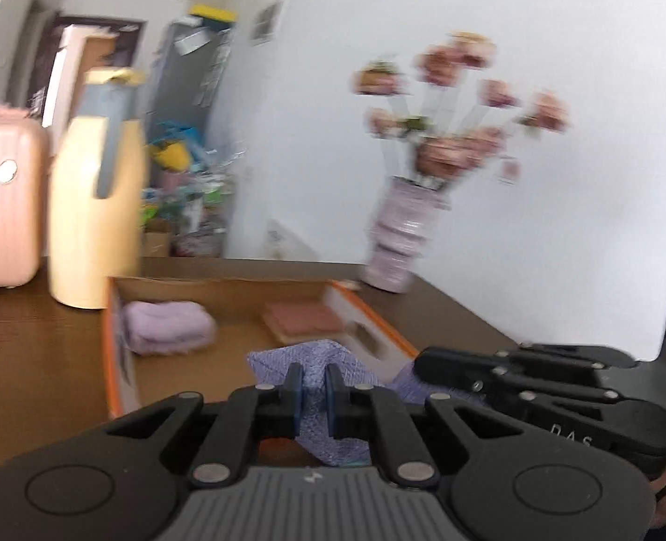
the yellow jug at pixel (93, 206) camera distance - 33.2 centimetres
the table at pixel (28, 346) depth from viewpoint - 27.4 centimetres
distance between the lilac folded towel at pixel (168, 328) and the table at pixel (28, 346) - 18.0 centimetres
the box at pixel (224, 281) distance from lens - 43.5 centimetres
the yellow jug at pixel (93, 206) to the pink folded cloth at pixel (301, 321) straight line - 30.8 centimetres
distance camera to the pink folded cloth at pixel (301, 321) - 47.0 centimetres
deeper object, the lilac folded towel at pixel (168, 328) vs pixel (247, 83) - pixel (247, 83)
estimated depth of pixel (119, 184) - 34.7 centimetres
